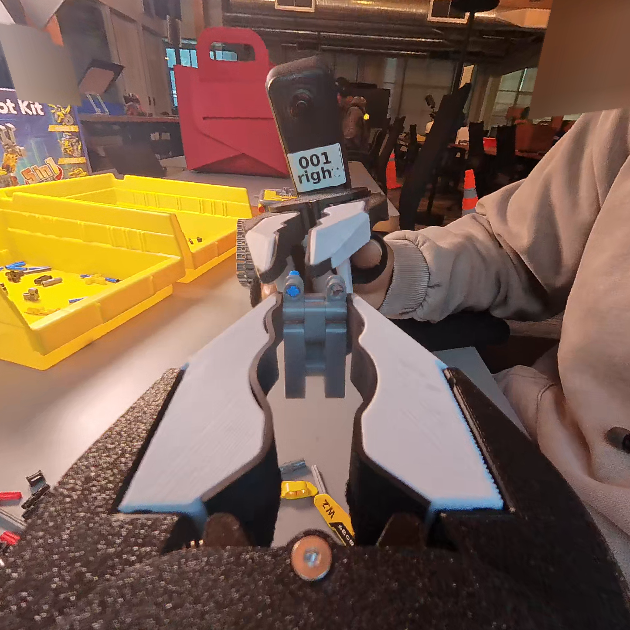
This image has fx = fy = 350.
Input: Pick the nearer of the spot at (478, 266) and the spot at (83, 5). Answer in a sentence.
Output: The spot at (478, 266) is closest.
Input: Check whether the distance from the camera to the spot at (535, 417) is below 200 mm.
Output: Nope.
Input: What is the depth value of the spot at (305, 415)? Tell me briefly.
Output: Depth: 290 mm.
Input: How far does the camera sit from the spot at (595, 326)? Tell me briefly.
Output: 239 mm from the camera.
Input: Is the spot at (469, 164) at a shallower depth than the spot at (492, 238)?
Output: Nope.
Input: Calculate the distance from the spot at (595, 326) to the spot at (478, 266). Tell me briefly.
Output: About 157 mm apart.
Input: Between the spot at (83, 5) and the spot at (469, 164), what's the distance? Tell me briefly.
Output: Roughly 4801 mm in a straight line.
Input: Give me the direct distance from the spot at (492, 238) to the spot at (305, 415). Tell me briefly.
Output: Best guess: 295 mm.
